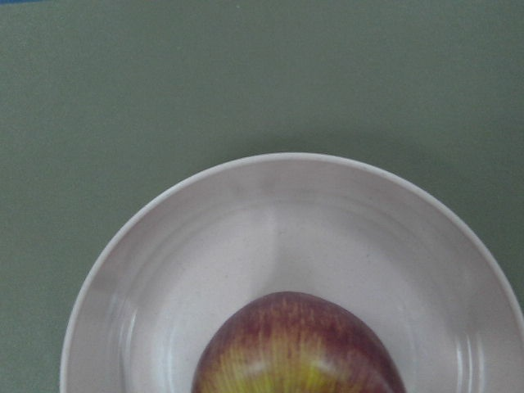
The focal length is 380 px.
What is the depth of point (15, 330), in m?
0.194
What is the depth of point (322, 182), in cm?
17.0
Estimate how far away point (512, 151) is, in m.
0.184
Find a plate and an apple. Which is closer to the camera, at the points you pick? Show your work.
Plate: pixel (333, 228), depth ≈ 18.0 cm
Apple: pixel (290, 341), depth ≈ 11.8 cm
Compare the depths: 11.8 < 18.0
Closer to the camera: apple
